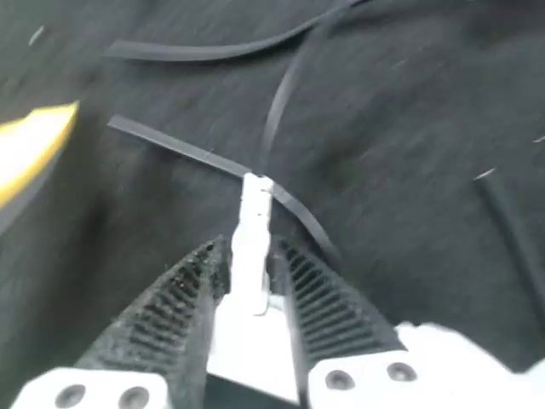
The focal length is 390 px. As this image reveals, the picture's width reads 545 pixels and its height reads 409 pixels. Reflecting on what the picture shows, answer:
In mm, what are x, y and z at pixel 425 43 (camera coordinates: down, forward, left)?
(-58, 146, -59)

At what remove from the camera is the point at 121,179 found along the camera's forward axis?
0.154 meters

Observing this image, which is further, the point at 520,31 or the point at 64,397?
the point at 520,31

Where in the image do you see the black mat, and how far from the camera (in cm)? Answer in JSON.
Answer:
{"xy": [409, 128], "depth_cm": 14.4}

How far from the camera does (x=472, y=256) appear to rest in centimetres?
13.8

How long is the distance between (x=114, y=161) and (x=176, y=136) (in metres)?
0.027

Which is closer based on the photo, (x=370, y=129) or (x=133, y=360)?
(x=133, y=360)

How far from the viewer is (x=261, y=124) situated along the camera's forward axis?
15.0cm

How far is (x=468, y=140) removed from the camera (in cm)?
14.1

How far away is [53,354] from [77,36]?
0.128 metres

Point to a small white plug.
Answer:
(254, 217)

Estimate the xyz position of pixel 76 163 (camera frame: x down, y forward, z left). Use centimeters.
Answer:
(-1.4, 15.7, 7.7)

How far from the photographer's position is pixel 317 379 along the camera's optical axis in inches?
2.94

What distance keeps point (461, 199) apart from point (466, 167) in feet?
0.039

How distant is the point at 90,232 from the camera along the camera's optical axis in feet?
0.503

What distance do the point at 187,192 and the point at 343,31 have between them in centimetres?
8.6

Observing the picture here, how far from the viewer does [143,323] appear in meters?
0.091

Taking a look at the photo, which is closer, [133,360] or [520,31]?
[133,360]

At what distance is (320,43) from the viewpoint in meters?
0.150
